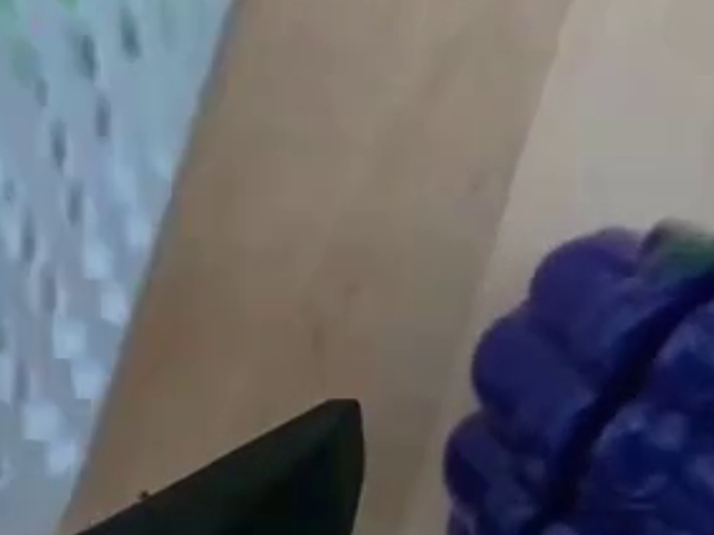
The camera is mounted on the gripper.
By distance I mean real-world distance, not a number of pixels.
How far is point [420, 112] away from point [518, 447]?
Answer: Somewhere around 0.064m.
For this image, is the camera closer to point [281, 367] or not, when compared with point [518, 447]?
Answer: No
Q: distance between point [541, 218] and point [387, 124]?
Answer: Roughly 0.030m.
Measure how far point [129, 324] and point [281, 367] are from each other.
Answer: Best guess: 0.026m.
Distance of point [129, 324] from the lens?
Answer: I'd say 0.144m.
